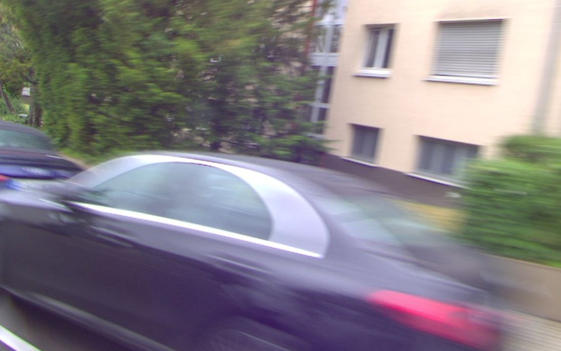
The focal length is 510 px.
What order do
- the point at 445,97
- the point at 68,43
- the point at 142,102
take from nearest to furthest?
1. the point at 142,102
2. the point at 68,43
3. the point at 445,97

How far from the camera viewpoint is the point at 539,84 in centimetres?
1021

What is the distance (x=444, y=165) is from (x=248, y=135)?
4.77 meters

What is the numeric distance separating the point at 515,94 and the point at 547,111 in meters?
0.77

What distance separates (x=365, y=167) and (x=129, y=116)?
21.2 feet

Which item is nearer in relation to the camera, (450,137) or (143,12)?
(143,12)

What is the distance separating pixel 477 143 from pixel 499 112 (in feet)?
2.67

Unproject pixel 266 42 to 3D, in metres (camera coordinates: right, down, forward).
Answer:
(-0.34, -3.19, 12.60)

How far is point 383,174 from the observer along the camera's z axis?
43.8 feet

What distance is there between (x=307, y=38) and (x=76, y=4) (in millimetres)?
5730

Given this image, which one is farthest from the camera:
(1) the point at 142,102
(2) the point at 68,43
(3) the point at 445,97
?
(3) the point at 445,97

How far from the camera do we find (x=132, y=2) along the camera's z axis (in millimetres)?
8993

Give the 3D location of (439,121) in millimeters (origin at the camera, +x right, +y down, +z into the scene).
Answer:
(3862, -1274, 12085)

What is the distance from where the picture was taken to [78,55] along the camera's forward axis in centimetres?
1064

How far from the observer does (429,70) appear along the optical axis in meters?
12.5

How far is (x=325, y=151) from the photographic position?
12.5 meters

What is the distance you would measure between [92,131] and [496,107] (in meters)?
9.30

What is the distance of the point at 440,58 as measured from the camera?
12.4 meters

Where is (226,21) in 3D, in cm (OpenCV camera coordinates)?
(-102, -280, 951)

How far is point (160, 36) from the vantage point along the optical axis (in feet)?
32.1

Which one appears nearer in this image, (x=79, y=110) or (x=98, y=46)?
(x=98, y=46)

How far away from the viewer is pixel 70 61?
1098cm

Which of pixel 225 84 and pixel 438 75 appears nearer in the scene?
pixel 225 84
